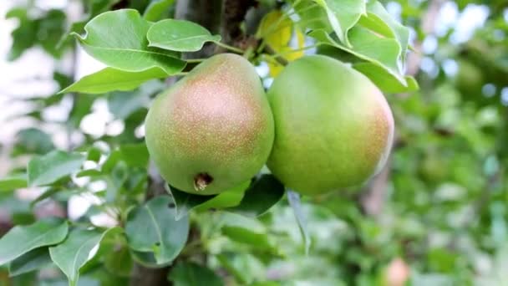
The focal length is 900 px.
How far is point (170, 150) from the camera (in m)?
0.43
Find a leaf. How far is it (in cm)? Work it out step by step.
Pixel: (126, 43)
Opposite edges: (86, 25), (182, 68)
Size in pixels = √((182 - 86)² + (68 - 25)²) = 105 px
Real size ≈ 5.2 cm
Distance = focal length · real size / size in pixels = 900 · 5.2 / 105 = 44.6 cm
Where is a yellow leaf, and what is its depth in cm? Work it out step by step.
Pixel: (281, 38)
Opposite edges: (275, 10), (283, 68)
Size in pixels = √((283 - 275)² + (68 - 10)²) = 59 px
Real size ≈ 3.5 cm
Distance = focal length · real size / size in pixels = 900 · 3.5 / 59 = 53.4 cm
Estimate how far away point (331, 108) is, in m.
0.45
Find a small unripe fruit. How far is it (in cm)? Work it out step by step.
Pixel: (327, 125)
Opposite edges: (317, 55), (336, 189)
Size in pixels = √((336 - 317)² + (189 - 55)²) = 135 px
Real size ≈ 6.9 cm
Distance = focal length · real size / size in pixels = 900 · 6.9 / 135 = 46.0 cm
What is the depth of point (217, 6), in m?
0.52
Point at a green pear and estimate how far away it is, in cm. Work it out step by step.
Pixel: (210, 127)
Opposite edges: (177, 187), (247, 62)
Size in pixels = √((247 - 177)² + (187 - 62)²) = 143 px
Real size ≈ 7.0 cm
Distance = focal length · real size / size in pixels = 900 · 7.0 / 143 = 44.1 cm
